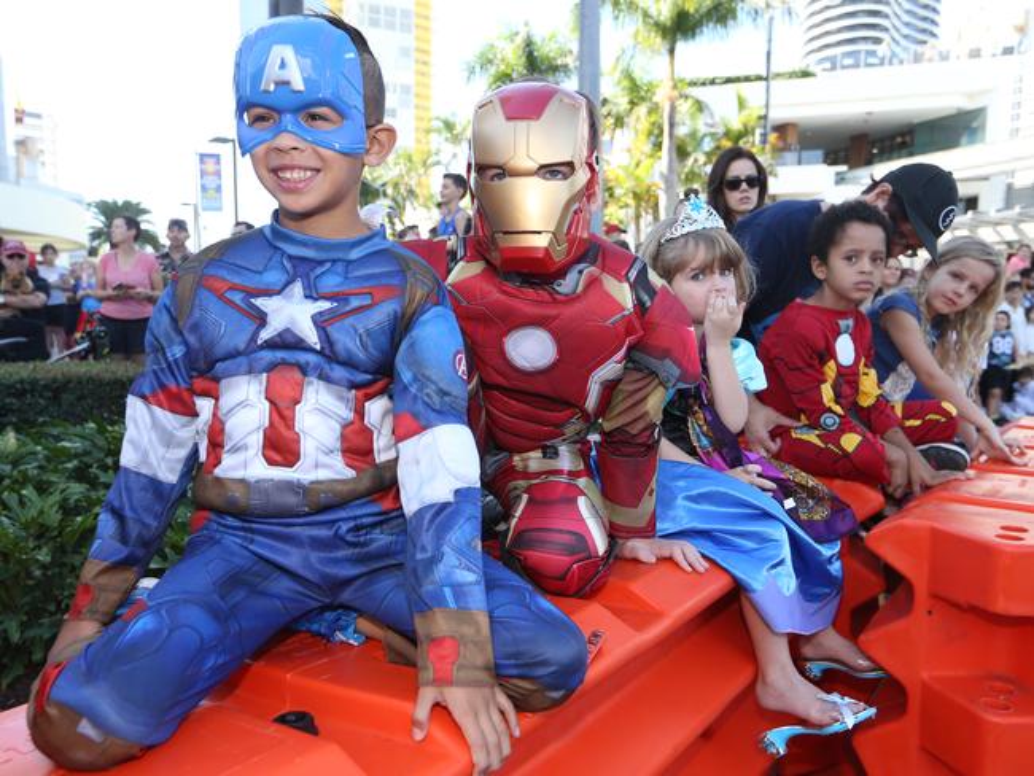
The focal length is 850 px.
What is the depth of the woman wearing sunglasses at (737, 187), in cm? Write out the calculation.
Endpoints: (721, 152), (760, 207)
Physical size ≈ 29.2 cm
Size in pixels = √((760 - 721)² + (207 - 152)²) = 67 px
Distance = focal length × physical size / size in pixels = 850 × 29.2 / 67 = 370.4 cm
